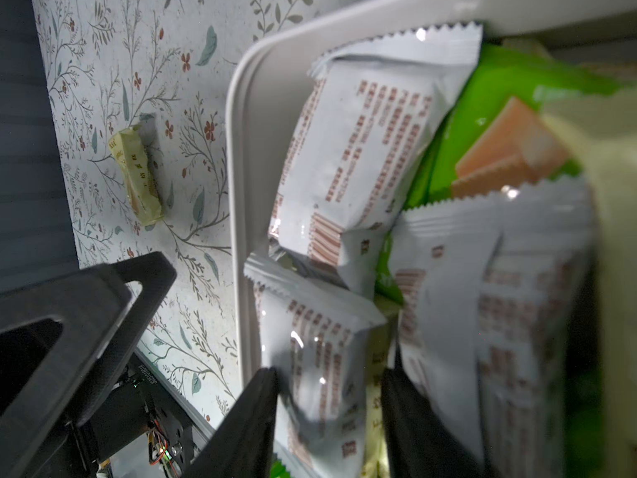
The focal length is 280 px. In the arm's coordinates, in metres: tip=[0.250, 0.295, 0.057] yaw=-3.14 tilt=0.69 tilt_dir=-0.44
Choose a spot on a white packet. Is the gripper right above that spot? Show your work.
White packet: at (316, 358)
Going straight down, the gripper lands at: (333, 382)
Offset right in the image ≈ 0.005 m, ignoring height (the point only appears left of the landing spot because of the viewpoint)
Offset up in the image ≈ 0.020 m
Image right, in the arm's axes = (cos(yaw), sin(yaw)) = (cos(-3.14), sin(-3.14)) = (-1.000, -0.002)
Image up, in the arm's axes = (-sin(yaw), cos(yaw)) = (0.002, -1.000)
Move = offset right · image right + offset up · image up = 0.005 · (-1.000, -0.002) + 0.020 · (0.002, -1.000) = (-0.005, -0.020) m
New position = tip + move = (0.250, 0.295) + (-0.005, -0.020) = (0.245, 0.275) m
Distance to move = √((-0.005)² + (-0.020)²) = 0.021 m
Lined up (within 0.02 m)? 0.021 ≥ 0.02, so no
